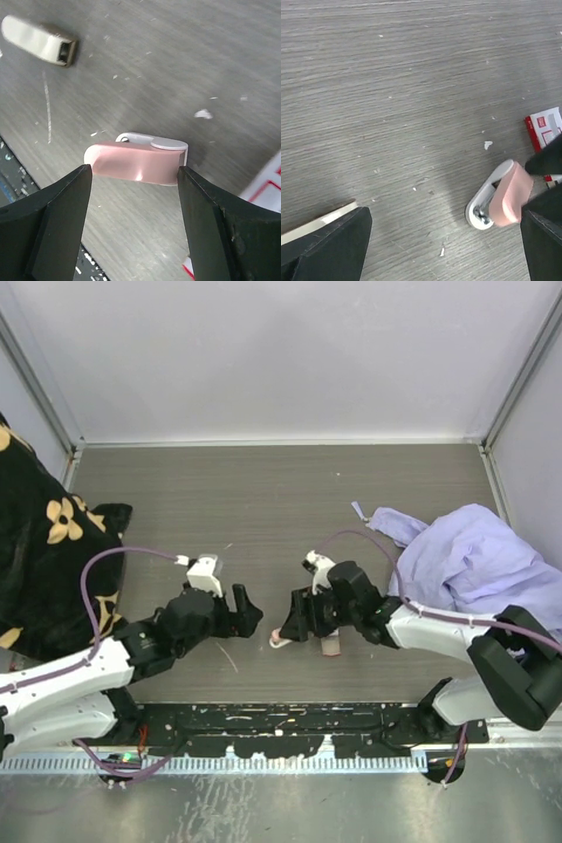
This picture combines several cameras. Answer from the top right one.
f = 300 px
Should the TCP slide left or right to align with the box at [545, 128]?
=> right
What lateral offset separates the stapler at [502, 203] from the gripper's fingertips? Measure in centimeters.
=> right 4.1 cm
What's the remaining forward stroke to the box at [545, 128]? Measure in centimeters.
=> approx. 14.3 cm
